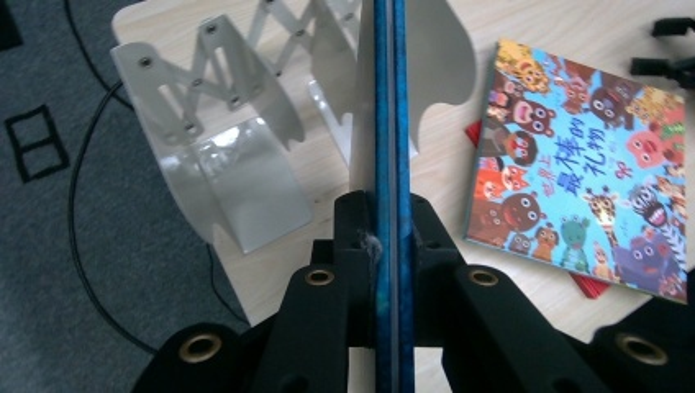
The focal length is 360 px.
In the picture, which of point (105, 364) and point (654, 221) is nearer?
point (654, 221)

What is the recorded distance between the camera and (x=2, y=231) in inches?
36.30

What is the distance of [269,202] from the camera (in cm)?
39.1

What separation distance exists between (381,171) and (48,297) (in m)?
1.156

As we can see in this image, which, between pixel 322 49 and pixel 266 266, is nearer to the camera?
pixel 322 49

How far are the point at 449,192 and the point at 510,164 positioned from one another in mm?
74

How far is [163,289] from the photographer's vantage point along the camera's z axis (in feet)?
3.087

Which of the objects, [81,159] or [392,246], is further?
[81,159]

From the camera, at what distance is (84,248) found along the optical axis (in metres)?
0.938

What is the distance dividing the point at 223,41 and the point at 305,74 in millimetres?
158

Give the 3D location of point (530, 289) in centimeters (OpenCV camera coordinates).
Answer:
(21.0, 10.6, 40.8)

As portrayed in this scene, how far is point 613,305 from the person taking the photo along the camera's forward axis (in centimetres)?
41.5

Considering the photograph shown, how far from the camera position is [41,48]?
1.043 m

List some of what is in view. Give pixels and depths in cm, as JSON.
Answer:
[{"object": "rack", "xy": [238, 156], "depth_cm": 39.8}, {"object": "blue book", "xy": [389, 164], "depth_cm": 8.6}, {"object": "flat book", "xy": [582, 164], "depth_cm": 41.5}]

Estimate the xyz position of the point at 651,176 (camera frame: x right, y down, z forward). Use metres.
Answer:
(0.364, -0.025, 0.423)

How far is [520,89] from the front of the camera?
1.415 ft

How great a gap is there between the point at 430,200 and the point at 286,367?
15.04 inches

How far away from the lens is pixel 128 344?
903 millimetres
